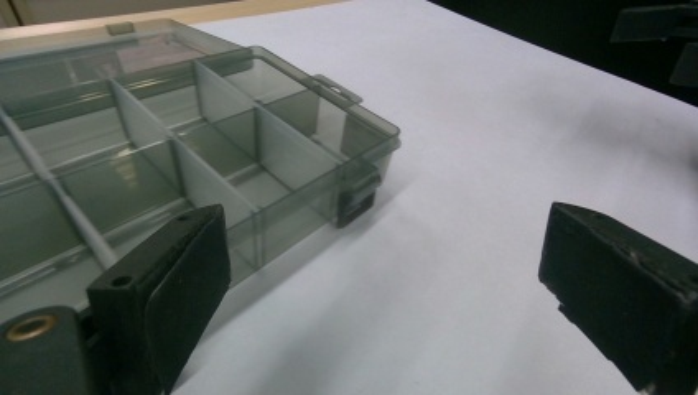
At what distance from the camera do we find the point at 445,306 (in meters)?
0.171

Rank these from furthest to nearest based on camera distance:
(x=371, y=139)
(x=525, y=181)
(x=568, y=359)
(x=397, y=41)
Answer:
(x=397, y=41) > (x=525, y=181) > (x=371, y=139) > (x=568, y=359)

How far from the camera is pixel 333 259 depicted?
0.595 feet

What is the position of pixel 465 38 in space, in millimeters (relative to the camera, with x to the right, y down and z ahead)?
(147, -202, 451)

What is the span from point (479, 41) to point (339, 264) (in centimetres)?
39.7

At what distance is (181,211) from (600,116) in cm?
38.5

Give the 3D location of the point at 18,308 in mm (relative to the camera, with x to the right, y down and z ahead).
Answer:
(-130, 43, 139)

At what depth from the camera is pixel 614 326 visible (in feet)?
0.236

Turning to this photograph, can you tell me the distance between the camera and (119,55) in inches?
11.44

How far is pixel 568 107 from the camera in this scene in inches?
13.97

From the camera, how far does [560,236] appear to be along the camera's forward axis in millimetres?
87

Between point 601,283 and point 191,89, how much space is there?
233 mm

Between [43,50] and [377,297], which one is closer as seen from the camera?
[377,297]

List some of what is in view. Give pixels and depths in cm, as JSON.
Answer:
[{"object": "box", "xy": [163, 155], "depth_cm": 16.5}]

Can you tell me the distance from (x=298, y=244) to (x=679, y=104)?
478 millimetres

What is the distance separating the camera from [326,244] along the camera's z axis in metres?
0.187

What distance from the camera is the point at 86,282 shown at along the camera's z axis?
0.151m

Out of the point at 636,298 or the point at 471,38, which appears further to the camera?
the point at 471,38
